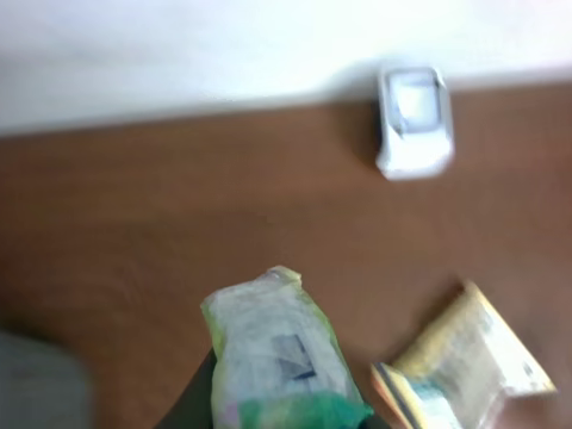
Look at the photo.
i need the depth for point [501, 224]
574 mm

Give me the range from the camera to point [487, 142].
623 mm

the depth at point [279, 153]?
578 mm

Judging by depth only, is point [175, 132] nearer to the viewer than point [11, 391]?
no

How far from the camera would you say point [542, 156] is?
625 mm

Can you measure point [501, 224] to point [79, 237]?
596 mm

